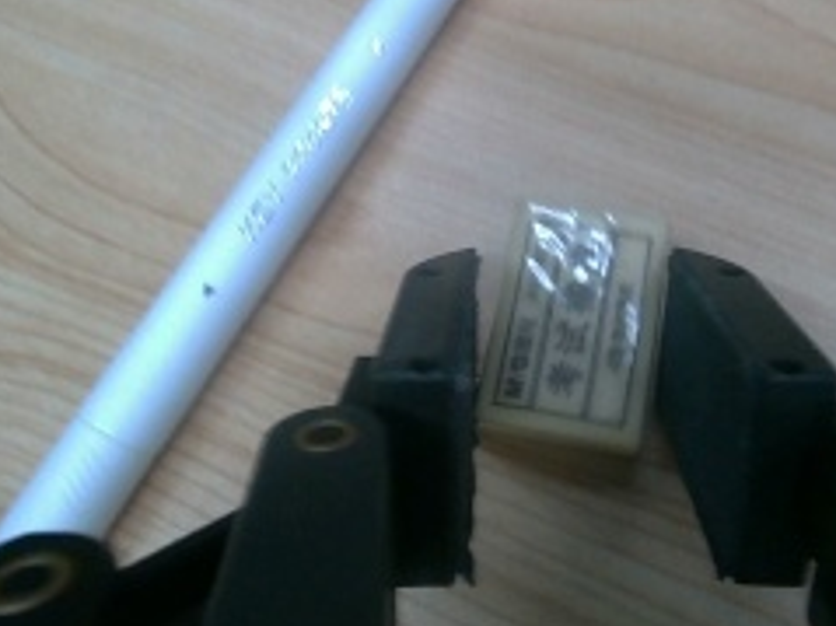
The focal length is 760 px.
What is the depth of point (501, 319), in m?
0.093
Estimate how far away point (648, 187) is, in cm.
12.3
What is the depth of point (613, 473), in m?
0.108
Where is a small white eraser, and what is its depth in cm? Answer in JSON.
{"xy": [564, 379], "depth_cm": 9.5}
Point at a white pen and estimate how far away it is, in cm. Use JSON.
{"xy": [96, 463], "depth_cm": 10.5}
